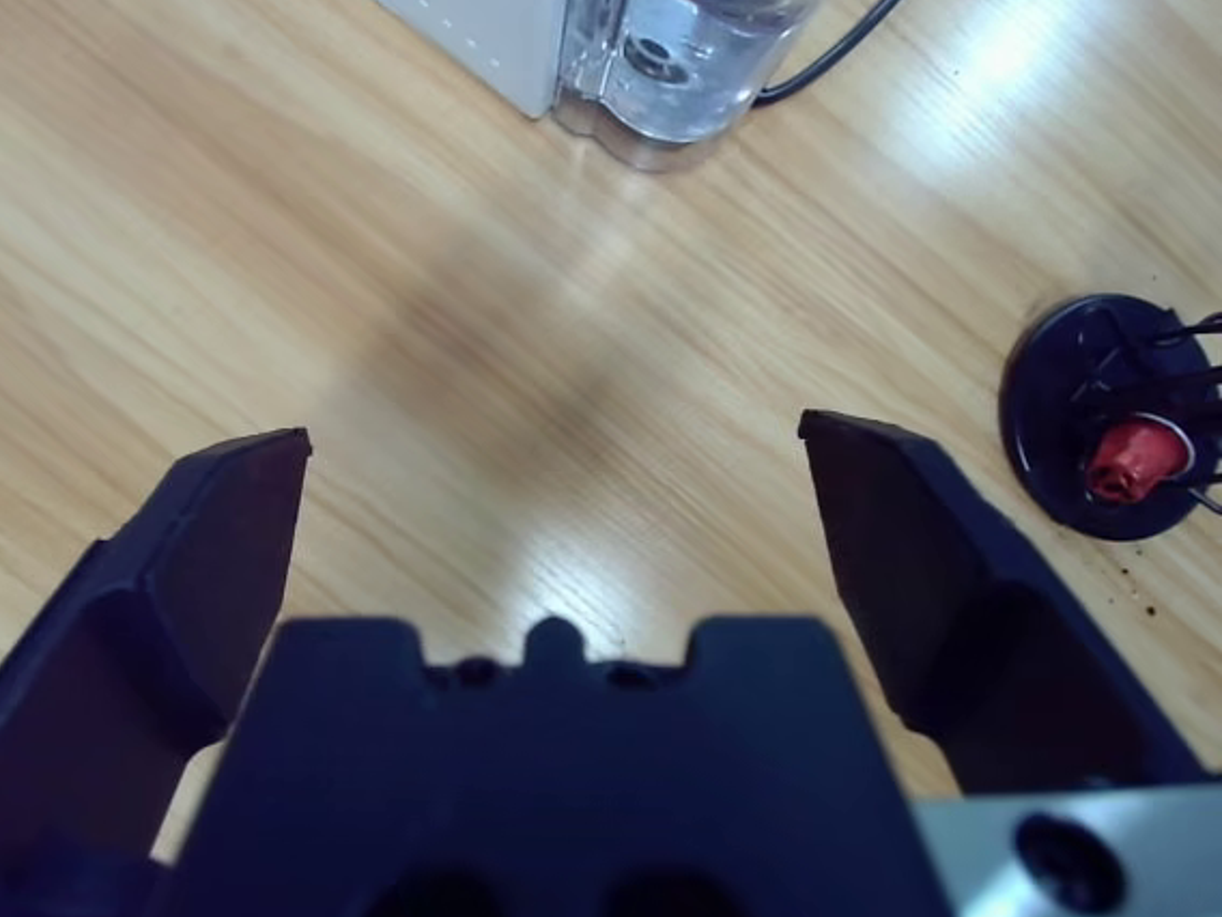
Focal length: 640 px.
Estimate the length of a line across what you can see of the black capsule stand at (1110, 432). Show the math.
Actual span ≈ 10.9 cm
Edges: (1110, 293), (1110, 539)
Apparent span = 539 - 293 = 246 px
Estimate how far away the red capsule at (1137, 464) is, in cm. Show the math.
Actual span ≈ 2.9 cm
Edges: (1113, 429), (1154, 489)
Apparent span = sqrt((1154 - 1113)^2 + (489 - 429)^2) = 73 px
Distance = focal length * actual span / apparent span = 640 * 2.9 / 73 = 25.4 cm
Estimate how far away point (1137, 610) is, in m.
0.285
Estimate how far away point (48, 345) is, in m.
0.250
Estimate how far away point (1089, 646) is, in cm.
6.6
